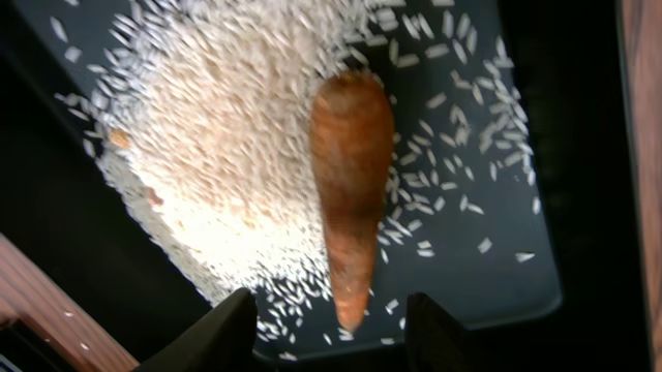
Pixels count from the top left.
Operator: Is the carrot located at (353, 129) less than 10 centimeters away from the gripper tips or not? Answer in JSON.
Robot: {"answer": true}
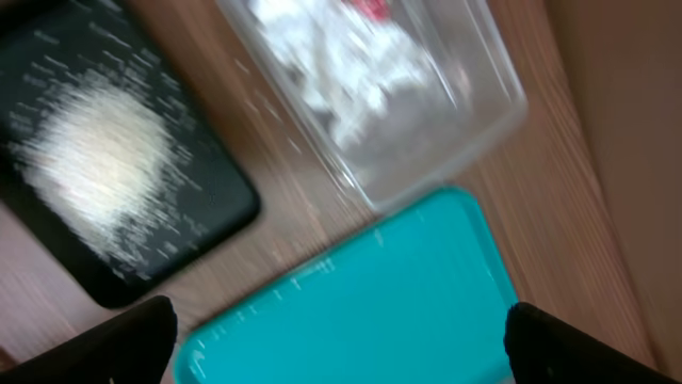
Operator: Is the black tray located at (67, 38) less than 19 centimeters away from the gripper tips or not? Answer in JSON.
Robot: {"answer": false}
